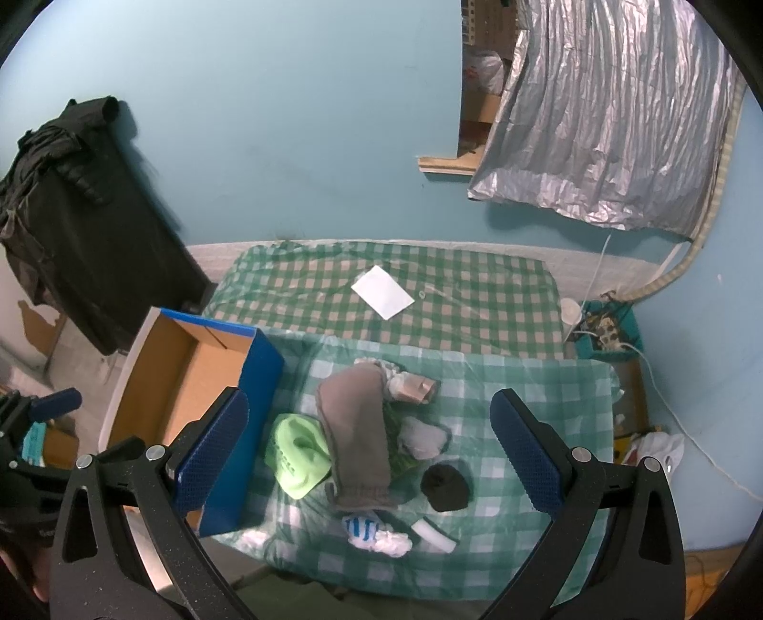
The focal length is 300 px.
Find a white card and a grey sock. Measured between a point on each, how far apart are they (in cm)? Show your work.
White card: at (383, 291), depth ≈ 92.2 cm
Grey sock: at (422, 437), depth ≈ 35.4 cm
Gap in the image plane ≈ 22.3 cm
Depth gap = 92.2 − 35.4 = 56.8 cm
Distance = √(gap in the image plane² + depth gap²) = √(22.3² + 56.8²) = 61.0 cm
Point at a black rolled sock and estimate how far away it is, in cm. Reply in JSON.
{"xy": [446, 487], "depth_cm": 30.5}
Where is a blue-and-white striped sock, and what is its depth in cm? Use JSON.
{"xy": [370, 530], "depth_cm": 28.5}
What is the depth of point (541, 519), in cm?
28.6
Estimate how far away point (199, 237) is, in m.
1.06
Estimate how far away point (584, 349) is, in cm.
99.7
